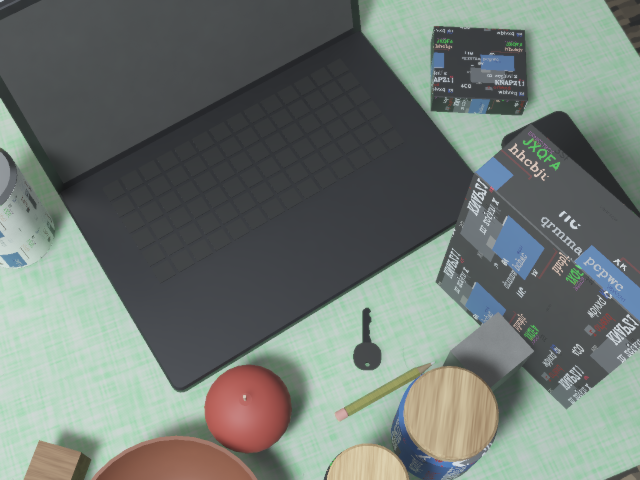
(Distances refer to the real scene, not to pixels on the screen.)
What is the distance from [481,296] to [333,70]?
0.916 ft

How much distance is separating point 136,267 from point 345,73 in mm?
277

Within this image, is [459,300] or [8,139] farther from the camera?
[8,139]

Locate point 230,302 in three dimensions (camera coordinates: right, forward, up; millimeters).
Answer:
(-78, 791, -55)

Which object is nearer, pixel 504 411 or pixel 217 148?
pixel 504 411

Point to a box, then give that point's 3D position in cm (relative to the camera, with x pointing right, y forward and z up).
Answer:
(478, 71), at (15.2, 86.5, 16.2)

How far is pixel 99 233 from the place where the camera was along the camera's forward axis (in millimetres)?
816

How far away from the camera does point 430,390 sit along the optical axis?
66.9cm

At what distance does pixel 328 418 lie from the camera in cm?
76.4

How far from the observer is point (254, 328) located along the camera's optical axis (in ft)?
2.566

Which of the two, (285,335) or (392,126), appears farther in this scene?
(392,126)

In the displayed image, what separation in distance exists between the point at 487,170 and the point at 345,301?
0.236 metres

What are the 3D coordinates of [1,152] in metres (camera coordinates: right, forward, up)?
(-0.255, 0.723, 0.070)

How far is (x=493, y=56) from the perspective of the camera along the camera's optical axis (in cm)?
87.2

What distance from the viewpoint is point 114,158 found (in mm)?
839

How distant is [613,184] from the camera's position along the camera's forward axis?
2.761ft

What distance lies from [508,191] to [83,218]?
1.327ft

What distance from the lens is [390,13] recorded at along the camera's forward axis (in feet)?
3.035
